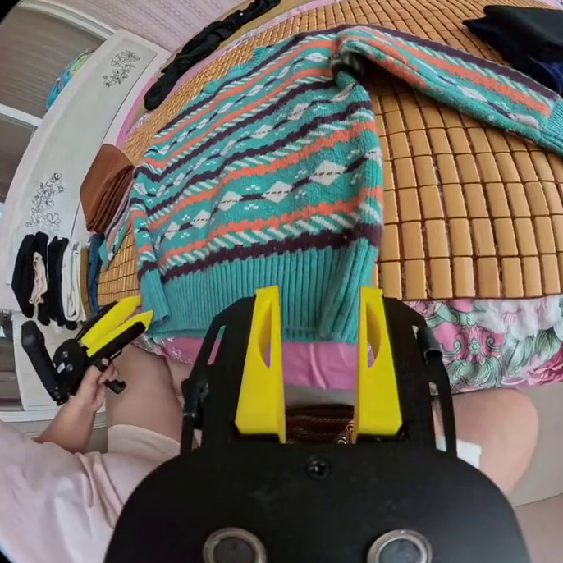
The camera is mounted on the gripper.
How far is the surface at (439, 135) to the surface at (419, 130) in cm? 2.8 cm.
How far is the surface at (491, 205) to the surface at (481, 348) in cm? 15.9 cm.
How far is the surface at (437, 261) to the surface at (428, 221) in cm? 4.6 cm.
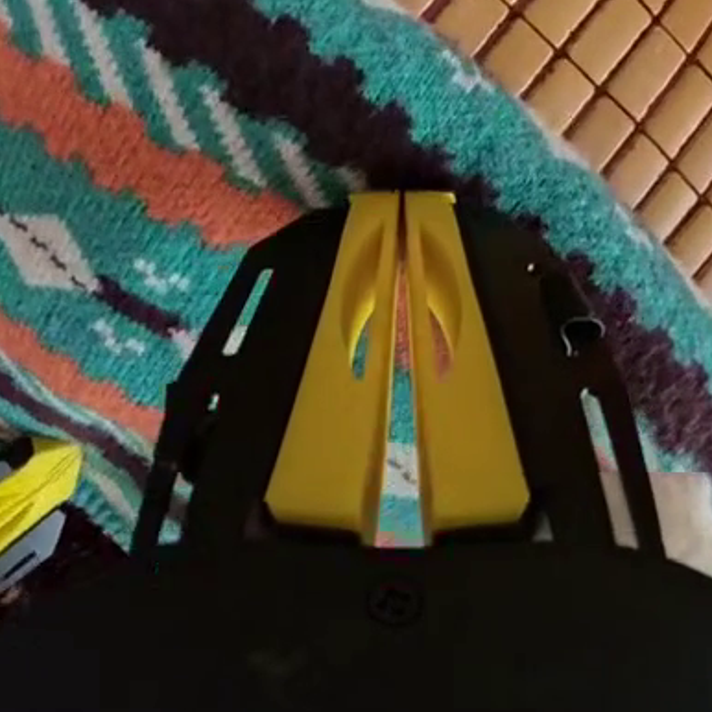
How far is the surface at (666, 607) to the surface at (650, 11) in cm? 14.4 cm.
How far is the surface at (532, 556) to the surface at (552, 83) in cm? 11.9 cm.
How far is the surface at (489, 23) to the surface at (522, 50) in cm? 1.2 cm.
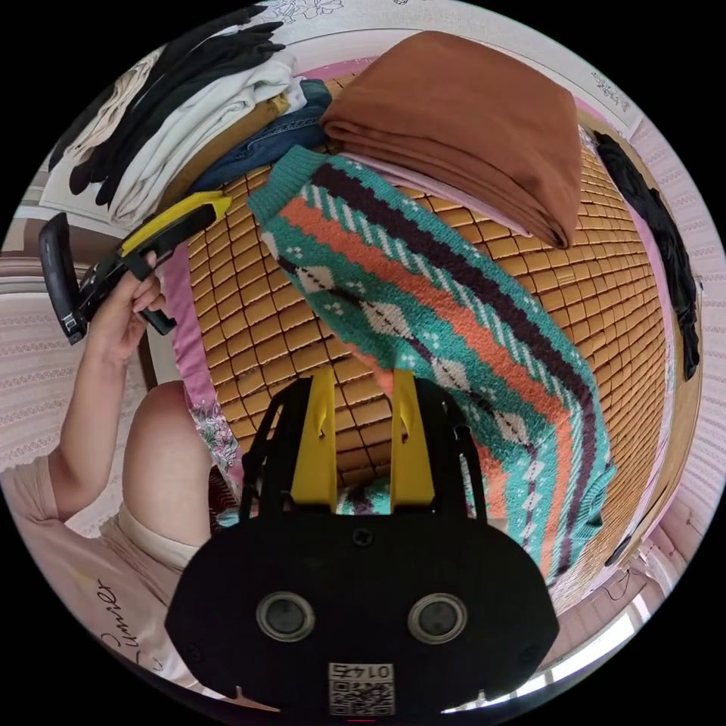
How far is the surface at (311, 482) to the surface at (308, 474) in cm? 0.4 cm.
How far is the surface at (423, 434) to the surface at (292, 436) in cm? 5.2 cm.
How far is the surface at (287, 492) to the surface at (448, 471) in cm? 5.5 cm.
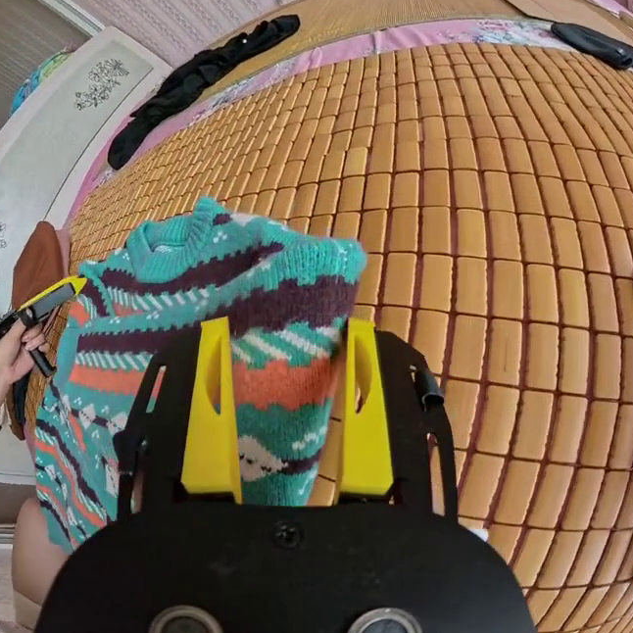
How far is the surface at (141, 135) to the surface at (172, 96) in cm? 18.8 cm.
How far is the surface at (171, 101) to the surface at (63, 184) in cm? 80.0 cm.
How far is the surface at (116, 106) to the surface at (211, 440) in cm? 182.8 cm.
